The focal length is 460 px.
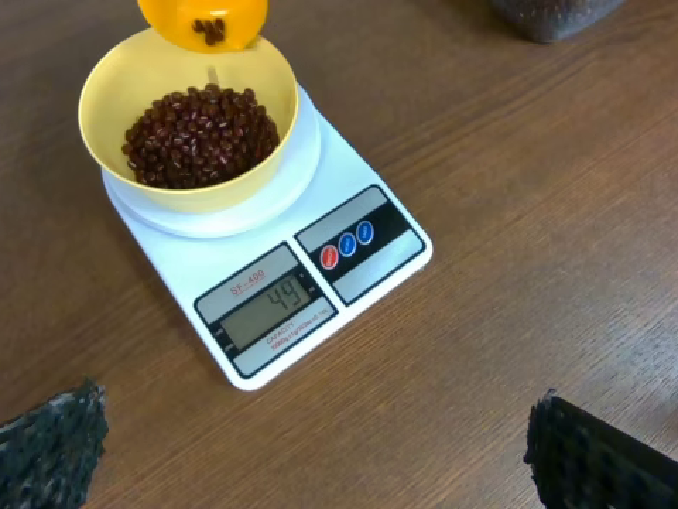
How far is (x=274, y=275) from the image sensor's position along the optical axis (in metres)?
0.280

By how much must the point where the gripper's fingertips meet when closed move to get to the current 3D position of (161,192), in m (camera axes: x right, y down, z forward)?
(-0.084, -0.064, 0.130)

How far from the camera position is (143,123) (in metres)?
0.281

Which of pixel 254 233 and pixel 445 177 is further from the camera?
pixel 445 177

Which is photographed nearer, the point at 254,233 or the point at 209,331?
the point at 209,331

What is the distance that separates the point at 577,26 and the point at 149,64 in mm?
344

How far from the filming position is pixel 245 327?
26.7 cm

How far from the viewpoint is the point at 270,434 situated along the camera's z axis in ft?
0.861

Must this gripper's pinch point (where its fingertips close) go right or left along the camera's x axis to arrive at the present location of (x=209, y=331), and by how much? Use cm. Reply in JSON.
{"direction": "left", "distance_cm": 7.1}

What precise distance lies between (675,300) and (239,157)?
0.308m

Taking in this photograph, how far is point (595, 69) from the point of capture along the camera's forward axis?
402mm

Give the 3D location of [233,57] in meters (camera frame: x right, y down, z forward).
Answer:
(-0.066, -0.124, 0.285)

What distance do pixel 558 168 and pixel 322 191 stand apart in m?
0.188

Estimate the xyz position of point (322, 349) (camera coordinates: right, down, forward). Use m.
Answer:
(-0.010, 0.059, 0.285)

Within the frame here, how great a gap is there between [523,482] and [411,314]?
0.114 meters

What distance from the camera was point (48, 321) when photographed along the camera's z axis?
0.277 meters

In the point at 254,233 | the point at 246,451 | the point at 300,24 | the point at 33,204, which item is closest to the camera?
the point at 246,451

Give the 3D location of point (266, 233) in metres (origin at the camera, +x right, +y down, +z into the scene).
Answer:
(-0.046, -0.013, 0.286)

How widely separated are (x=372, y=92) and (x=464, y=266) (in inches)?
6.33

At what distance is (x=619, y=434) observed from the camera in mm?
77

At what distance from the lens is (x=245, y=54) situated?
0.919ft

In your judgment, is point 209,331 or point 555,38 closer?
point 209,331

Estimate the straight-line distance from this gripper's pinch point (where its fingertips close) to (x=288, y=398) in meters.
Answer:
0.185

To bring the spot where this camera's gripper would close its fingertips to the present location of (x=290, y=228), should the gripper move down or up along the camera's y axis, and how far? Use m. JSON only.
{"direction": "up", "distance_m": 0.050}

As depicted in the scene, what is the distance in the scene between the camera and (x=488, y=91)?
38.2 centimetres

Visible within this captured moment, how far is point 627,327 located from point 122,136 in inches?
13.63

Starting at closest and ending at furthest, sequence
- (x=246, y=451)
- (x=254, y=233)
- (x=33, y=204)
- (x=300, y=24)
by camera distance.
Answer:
(x=246, y=451) → (x=254, y=233) → (x=33, y=204) → (x=300, y=24)
